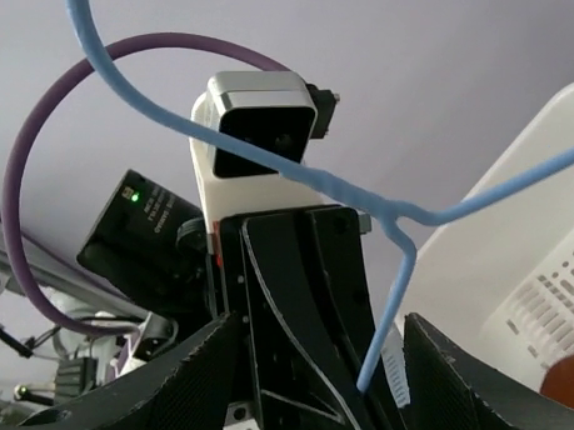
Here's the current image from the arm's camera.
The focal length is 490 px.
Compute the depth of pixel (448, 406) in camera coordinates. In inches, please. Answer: About 3 in
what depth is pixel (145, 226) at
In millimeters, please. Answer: About 270 mm
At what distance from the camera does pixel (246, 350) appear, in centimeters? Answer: About 21 cm
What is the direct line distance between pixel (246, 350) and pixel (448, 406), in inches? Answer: About 5 in
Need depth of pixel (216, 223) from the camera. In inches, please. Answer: About 8 in
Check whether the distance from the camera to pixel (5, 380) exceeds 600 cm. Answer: No
